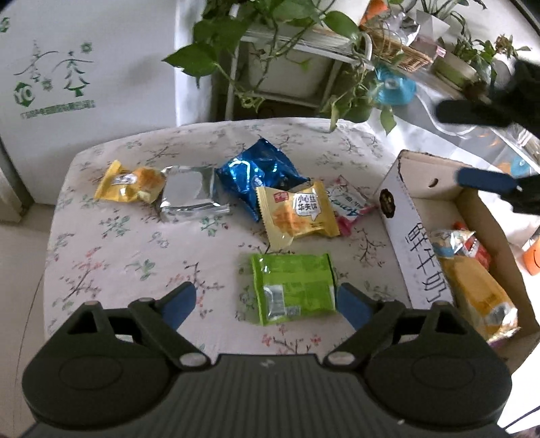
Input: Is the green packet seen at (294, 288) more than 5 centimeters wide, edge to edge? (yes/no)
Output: yes
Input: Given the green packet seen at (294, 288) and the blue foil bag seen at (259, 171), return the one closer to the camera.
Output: The green packet is closer.
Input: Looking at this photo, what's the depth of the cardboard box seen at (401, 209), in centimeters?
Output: Estimated at 26.0 centimeters.
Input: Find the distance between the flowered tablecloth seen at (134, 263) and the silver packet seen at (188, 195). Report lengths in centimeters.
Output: It's about 8.6 centimeters.
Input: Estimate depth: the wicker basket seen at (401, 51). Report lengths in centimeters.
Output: Its depth is about 33.1 centimeters.
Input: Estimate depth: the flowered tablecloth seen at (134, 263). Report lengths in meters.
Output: Roughly 0.214 meters from the viewpoint.
